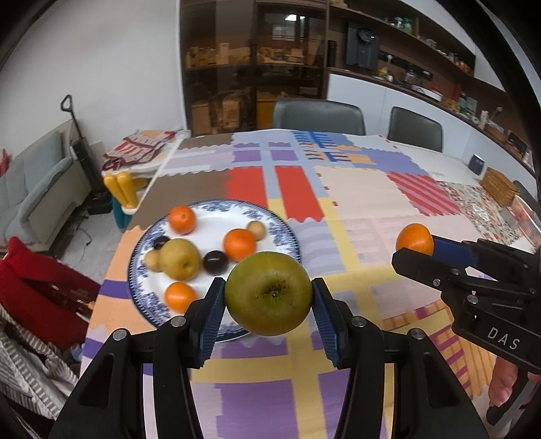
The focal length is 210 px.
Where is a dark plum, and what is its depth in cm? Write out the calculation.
Pixel: (215, 262)
Opposite edges: (204, 269), (227, 256)
Size in the image = sqrt((227 - 204)**2 + (269 - 256)**2) = 26 px
Physical size ~ 3.0 cm
Depth = focal length * physical size / size in the image = 210 * 3.0 / 26 = 24.2 cm
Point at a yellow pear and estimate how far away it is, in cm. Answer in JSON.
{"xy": [179, 258], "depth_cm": 20.4}
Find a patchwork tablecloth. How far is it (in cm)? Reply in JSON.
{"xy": [372, 216], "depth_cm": 32.4}
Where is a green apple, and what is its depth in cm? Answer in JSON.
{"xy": [269, 293], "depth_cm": 10.1}
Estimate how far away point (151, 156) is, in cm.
104.6
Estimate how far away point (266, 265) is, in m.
0.105
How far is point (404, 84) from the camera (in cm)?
111.1
